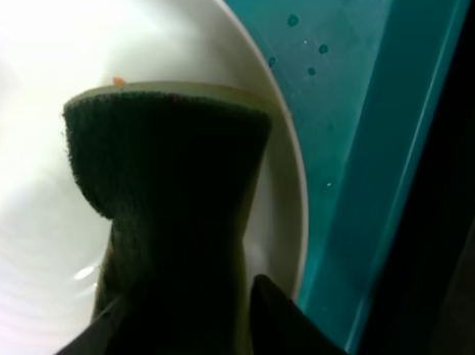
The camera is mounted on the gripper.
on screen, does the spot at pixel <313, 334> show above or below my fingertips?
below
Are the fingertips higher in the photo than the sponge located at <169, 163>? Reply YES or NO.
NO
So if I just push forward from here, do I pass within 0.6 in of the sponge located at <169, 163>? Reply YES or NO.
NO
